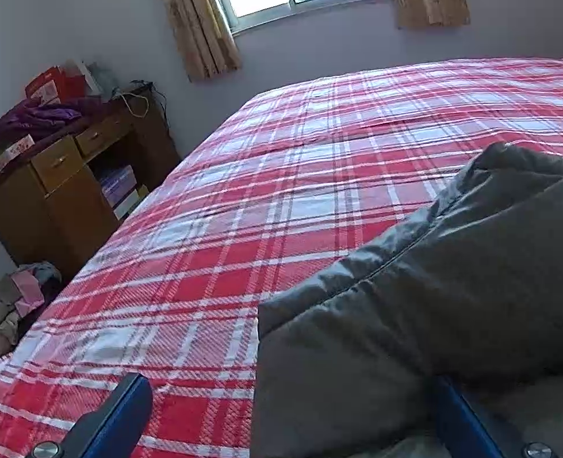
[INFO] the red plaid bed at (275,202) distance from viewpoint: 0.400 m.
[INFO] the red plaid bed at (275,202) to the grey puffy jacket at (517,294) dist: 0.326 m.
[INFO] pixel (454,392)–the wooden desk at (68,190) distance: 1.630 m.
